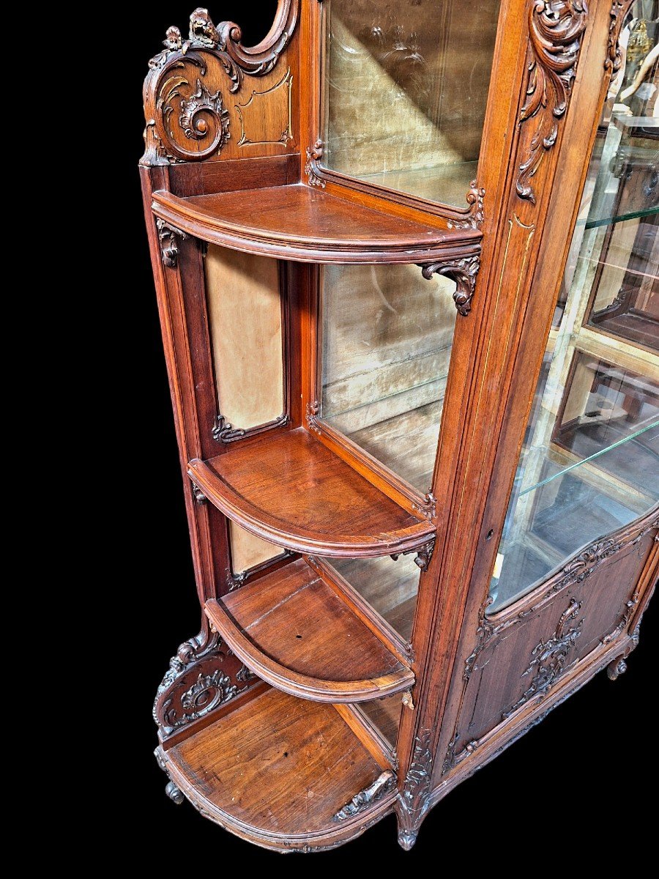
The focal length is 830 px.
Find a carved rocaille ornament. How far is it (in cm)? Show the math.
Pixel: (416, 790)
Edge pixels: (405, 850), (426, 729)
Apparent size = sqrt((426 - 405)^2 + (850 - 729)^2) = 123 px
Actual size: about 22.6 cm
Distance = focal length * actual size / apparent size = 830 * 22.6 / 123 = 152.5 cm
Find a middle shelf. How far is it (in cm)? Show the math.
Pixel: (307, 499)
Edge pixels: (192, 461), (429, 540)
Apparent size = sqrt((429 - 192)^2 + (540 - 461)^2) = 250 px
Actual size: about 40.6 cm
Distance = focal length * actual size / apparent size = 830 * 40.6 / 250 = 134.8 cm
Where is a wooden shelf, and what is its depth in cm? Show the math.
Pixel: (309, 225)
Edge pixels: (154, 207), (478, 247)
Apparent size = sqrt((478 - 154)^2 + (247 - 207)^2) = 326 px
Actual size: about 43.3 cm
Distance = focal length * actual size / apparent size = 830 * 43.3 / 326 = 110.2 cm
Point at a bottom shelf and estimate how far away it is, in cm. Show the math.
Pixel: (282, 773)
Edge pixels: (157, 752), (395, 792)
Apparent size = sqrt((395 - 157)^2 + (792 - 752)^2) = 241 px
Actual size: about 47.2 cm
Distance = focal length * actual size / apparent size = 830 * 47.2 / 241 = 162.6 cm
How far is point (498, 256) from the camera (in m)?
1.056
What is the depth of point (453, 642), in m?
1.354
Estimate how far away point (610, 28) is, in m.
0.972
